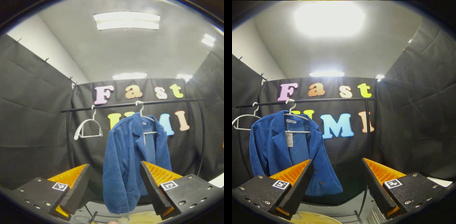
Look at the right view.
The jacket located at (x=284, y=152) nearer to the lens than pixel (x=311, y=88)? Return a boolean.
true
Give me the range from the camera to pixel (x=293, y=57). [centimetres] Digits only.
210.1
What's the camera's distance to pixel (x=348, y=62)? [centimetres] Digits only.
265.1
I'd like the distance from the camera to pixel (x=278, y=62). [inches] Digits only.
85.1
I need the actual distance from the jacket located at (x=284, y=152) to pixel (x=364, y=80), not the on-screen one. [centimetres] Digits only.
146.6
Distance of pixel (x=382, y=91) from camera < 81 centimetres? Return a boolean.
false
